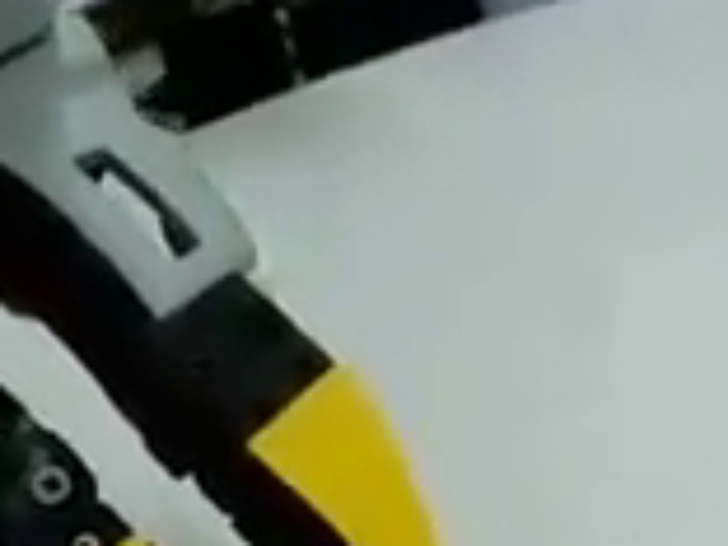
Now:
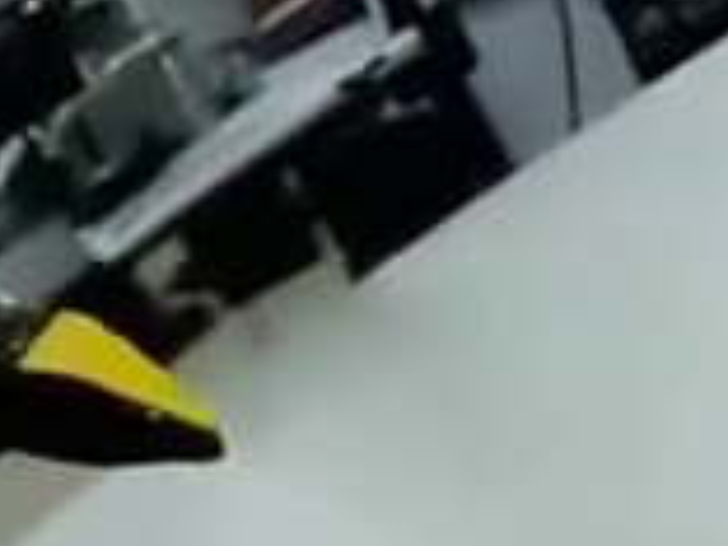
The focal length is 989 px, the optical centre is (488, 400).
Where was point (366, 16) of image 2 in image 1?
out of view
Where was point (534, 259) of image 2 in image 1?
[480, 100]
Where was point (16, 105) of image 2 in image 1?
out of view
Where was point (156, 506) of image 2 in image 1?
hidden
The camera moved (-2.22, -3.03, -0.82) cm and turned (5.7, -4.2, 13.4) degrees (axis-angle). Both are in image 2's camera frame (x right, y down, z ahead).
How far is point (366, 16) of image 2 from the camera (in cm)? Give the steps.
Match in image 1: out of view, so can't triangulate
Depth by eye ≈ 62.2 cm
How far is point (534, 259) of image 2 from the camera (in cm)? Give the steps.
Match in image 1: (480, 100)
Lens distortion: too large to triangulate
Depth by eye ≈ 51.2 cm
